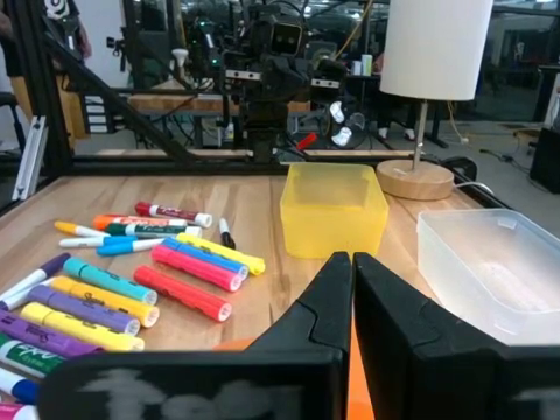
### Hey, is the long yellow marker at pixel column 256, row 263 at most 30in away from the gripper's fingertips if you measure in a straight line?
a: No b: Yes
b

### Choose one: which is farther from the gripper's fingertips, the blue cap at pixel column 25, row 391 or the yellow cap at pixel column 35, row 313?
a: the yellow cap b: the blue cap
a

### The long yellow marker at pixel column 256, row 263 is fixed in place; which horizontal direction should the pale purple marker at pixel column 84, row 309 be shifted to reach it?
a: right b: left
a

### Compared to the blue cap at pixel column 25, row 391, which way vertically is the pale purple marker at pixel column 84, row 309 in the image, down or up?
a: down b: up
b

